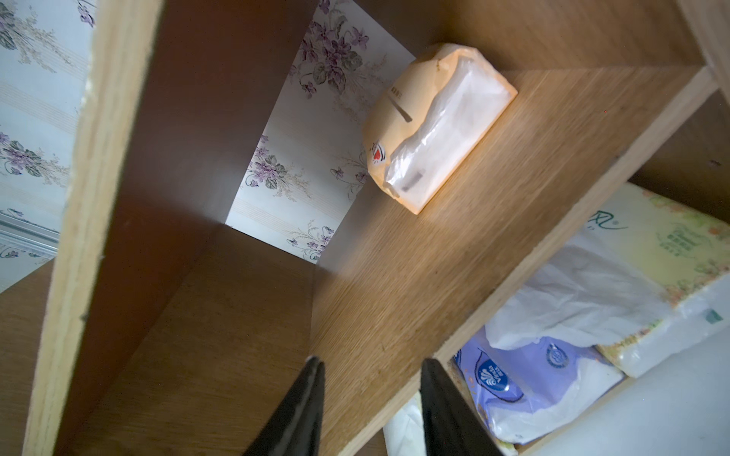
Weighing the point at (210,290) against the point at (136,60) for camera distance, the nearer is the point at (136,60).
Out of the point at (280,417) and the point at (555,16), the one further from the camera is the point at (555,16).
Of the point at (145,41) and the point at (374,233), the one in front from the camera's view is the point at (145,41).
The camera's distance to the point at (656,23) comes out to 9 centimeters.
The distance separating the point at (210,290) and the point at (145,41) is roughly 25 centimeters.
